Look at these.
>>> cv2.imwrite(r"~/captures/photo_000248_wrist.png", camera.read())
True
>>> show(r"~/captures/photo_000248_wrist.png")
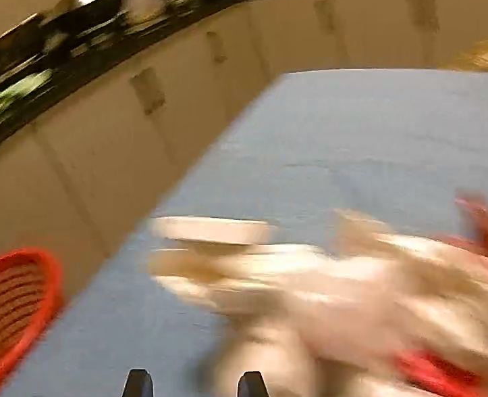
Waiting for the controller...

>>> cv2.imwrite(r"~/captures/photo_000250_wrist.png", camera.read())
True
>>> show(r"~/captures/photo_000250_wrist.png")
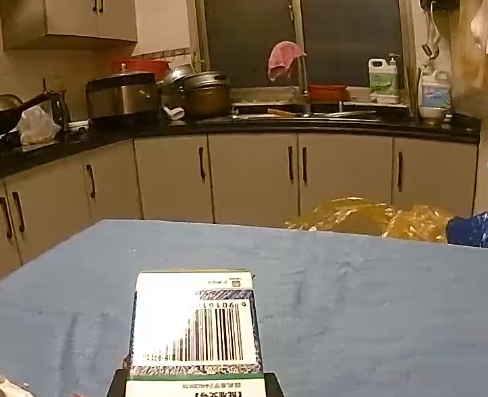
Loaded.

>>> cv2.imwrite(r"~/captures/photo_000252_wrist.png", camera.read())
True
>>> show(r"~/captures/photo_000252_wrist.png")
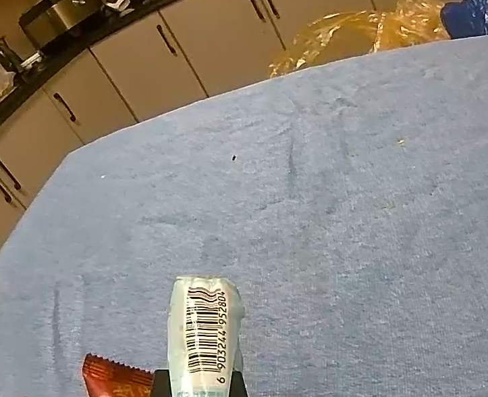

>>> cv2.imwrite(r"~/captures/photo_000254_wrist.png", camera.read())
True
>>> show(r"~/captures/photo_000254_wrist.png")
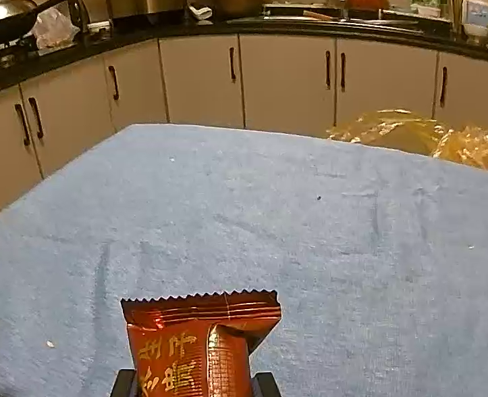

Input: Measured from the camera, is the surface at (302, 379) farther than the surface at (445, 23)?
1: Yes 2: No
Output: 2
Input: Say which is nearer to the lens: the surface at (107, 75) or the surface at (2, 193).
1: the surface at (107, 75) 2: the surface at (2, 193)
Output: 2
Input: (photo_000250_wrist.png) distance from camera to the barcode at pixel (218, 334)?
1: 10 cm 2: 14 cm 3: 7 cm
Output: 1
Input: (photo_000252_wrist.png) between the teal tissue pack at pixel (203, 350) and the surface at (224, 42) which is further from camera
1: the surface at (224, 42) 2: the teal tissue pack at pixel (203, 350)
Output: 1
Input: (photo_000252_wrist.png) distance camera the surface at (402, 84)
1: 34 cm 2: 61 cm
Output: 1
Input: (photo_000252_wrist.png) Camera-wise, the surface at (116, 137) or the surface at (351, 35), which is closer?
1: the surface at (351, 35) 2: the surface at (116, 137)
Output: 2
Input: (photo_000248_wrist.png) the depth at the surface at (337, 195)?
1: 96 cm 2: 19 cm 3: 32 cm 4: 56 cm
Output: 3
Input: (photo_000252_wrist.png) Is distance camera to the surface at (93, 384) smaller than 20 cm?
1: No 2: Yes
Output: 2
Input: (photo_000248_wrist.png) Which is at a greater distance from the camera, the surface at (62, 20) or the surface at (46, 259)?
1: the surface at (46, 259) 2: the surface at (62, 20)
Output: 2
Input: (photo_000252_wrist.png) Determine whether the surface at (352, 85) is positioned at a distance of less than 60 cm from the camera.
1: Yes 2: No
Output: 1
